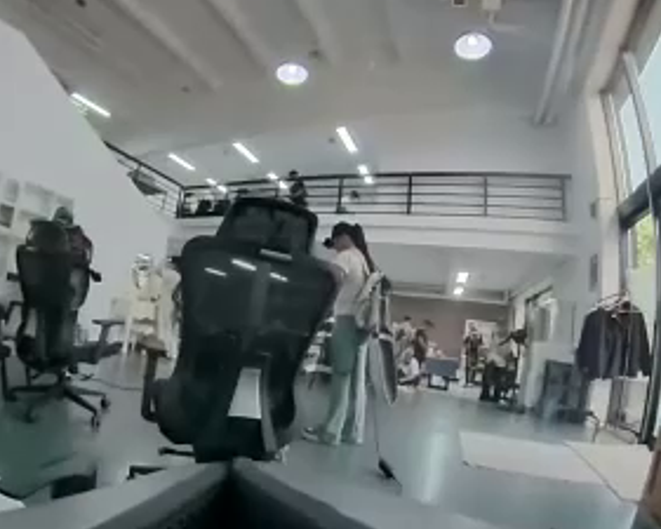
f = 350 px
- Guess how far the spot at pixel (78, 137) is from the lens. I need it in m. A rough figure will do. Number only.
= 3.79
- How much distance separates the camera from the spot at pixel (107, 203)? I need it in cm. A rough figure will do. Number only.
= 436
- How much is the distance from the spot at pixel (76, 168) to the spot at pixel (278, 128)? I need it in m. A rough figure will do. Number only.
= 4.41
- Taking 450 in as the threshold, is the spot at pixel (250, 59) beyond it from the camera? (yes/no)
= no
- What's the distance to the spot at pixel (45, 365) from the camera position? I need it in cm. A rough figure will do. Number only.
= 156
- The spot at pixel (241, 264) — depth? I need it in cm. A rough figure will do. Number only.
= 104
